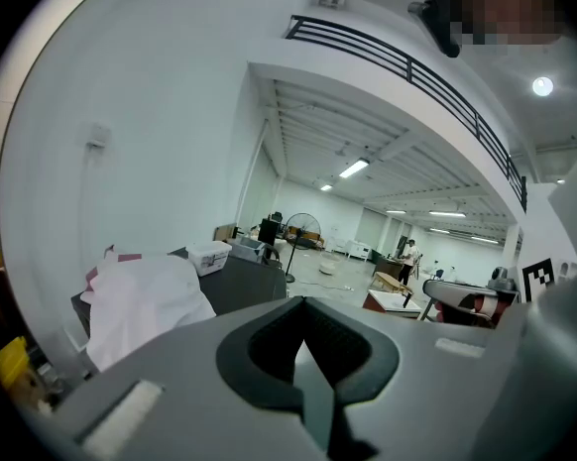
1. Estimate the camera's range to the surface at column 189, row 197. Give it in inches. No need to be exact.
42 in
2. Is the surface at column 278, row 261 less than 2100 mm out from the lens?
no
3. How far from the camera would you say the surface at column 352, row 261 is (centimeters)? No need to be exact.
534 cm
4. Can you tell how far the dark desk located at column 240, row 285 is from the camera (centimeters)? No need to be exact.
50 cm
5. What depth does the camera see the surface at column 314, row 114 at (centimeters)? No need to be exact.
184 cm
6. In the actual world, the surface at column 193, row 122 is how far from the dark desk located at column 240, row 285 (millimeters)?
1061 mm
